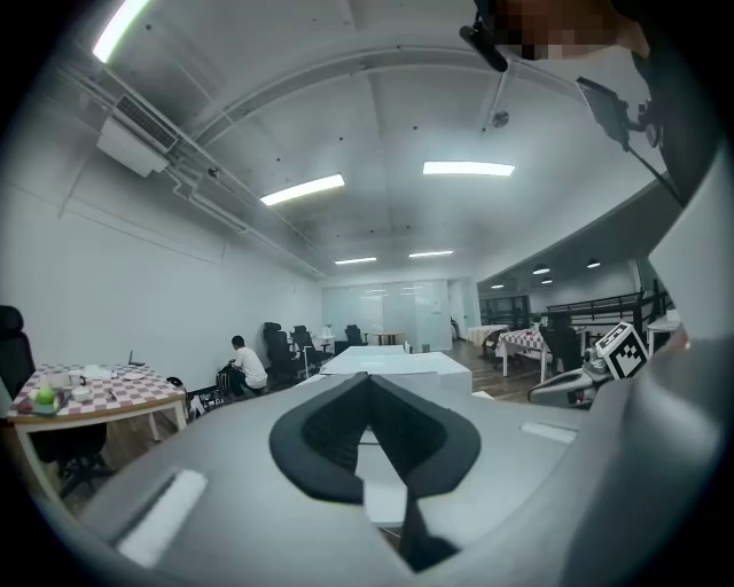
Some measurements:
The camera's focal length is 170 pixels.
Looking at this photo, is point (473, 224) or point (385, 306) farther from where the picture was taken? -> point (385, 306)
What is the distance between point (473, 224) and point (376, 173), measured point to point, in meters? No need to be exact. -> 3.6m
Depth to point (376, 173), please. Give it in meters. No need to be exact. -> 2.9m
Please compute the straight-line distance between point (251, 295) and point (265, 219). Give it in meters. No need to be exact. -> 1.9m
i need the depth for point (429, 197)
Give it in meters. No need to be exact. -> 3.6m
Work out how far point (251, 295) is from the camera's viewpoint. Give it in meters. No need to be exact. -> 3.4m
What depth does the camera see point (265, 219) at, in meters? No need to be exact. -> 3.7m
